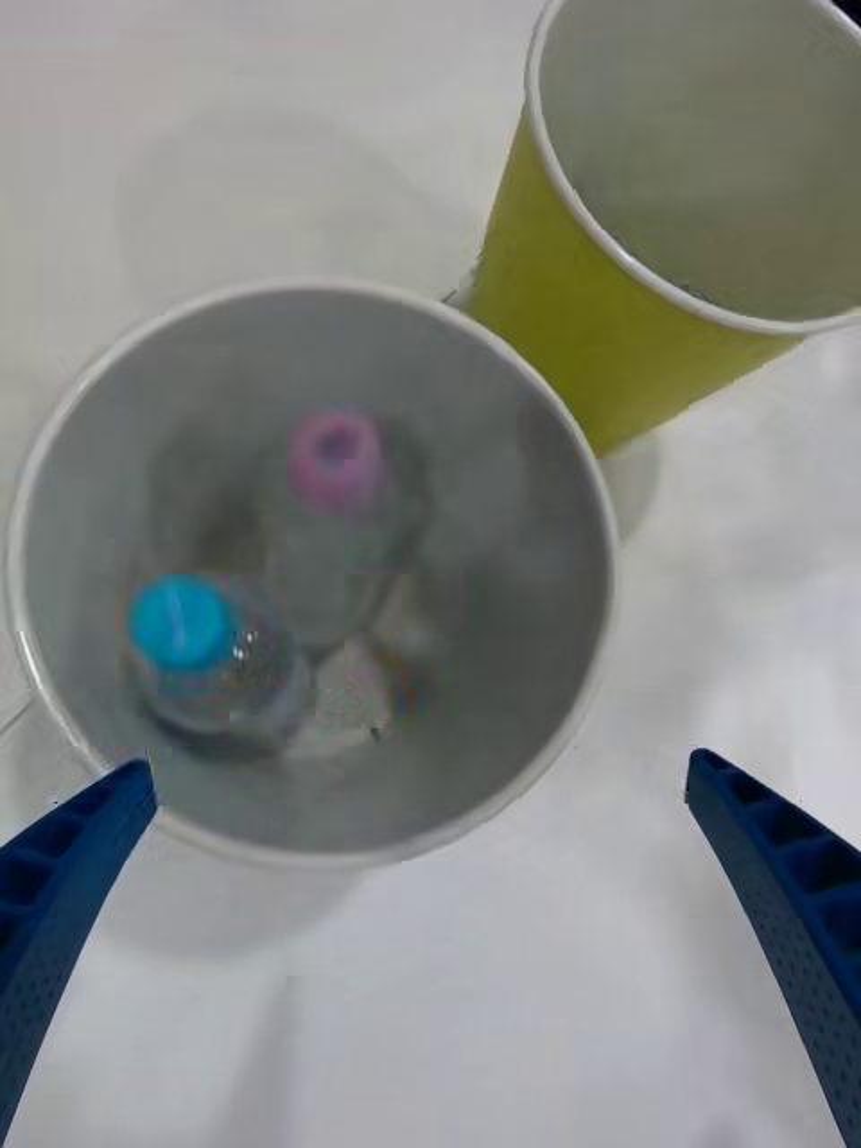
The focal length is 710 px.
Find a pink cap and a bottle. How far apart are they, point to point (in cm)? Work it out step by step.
Pink cap: pixel (327, 460), depth ≈ 26.2 cm
Bottle: pixel (341, 512), depth ≈ 28.2 cm
Difference in the image plane ≈ 1.8 cm
Depth difference = 28.2 - 26.2 = 2.0 cm
Total distance = √(difference in the image plane² + depth difference²) = √(1.8² + 2.0²) = 2.7 cm
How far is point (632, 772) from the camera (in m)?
0.481
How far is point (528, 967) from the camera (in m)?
0.441
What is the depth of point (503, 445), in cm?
29.9
